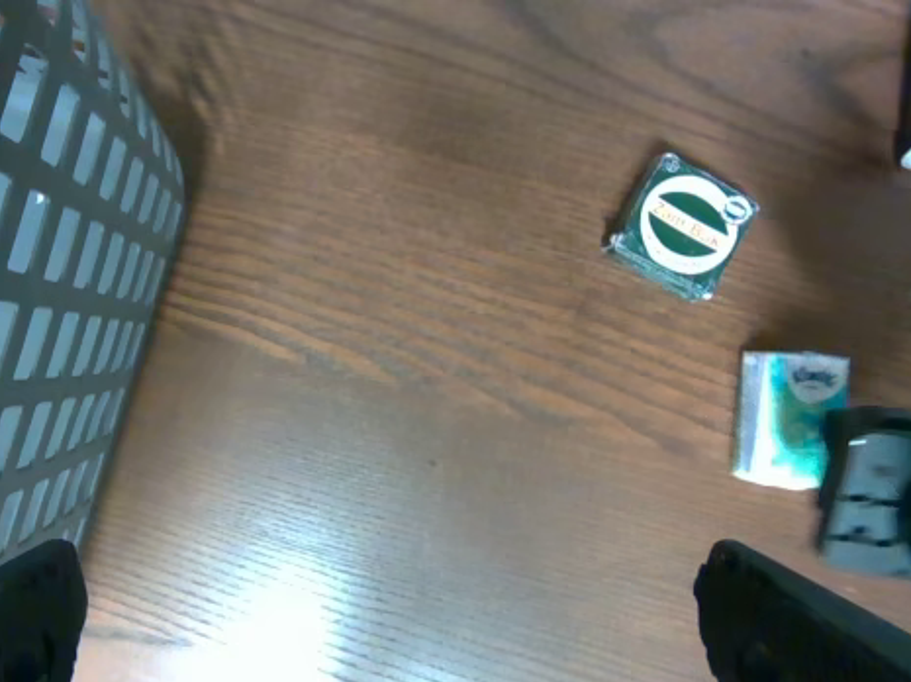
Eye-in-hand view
sensor-to-green-and-white round label at (690,214) distance: 36 cm
required jaw opening for the green-and-white round label at (690,214): 6 cm
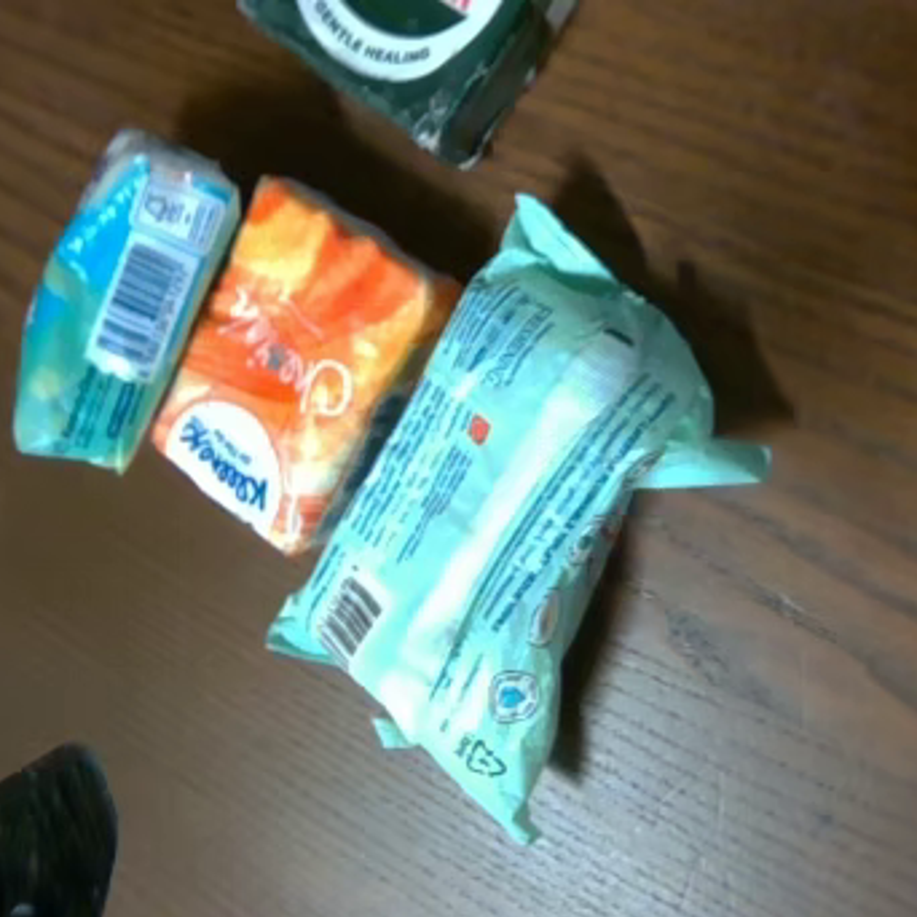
sensor-to-mint wipes pack at (556,419) distance: 17 cm
required jaw opening for the packet at (140,250): 3 cm
